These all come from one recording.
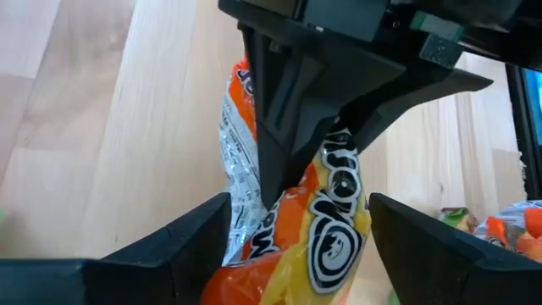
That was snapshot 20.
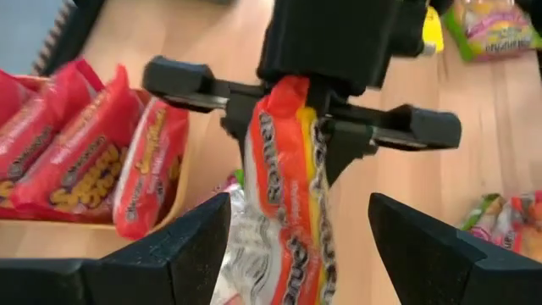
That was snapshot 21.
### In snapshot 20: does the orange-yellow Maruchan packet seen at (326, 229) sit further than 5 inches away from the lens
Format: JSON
{"result": false}

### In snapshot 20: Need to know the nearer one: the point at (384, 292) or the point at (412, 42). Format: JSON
{"result": "point at (412, 42)"}

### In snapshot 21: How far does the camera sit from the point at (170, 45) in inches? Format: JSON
{"result_in": 15.4}

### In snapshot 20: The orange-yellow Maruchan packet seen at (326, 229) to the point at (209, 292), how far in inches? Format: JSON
{"result_in": 1.4}

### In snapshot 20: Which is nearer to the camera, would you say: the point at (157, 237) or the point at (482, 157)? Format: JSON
{"result": "point at (157, 237)"}

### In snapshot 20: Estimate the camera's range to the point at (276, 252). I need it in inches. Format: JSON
{"result_in": 3.0}

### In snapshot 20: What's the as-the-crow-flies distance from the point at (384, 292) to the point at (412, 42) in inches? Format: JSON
{"result_in": 8.3}

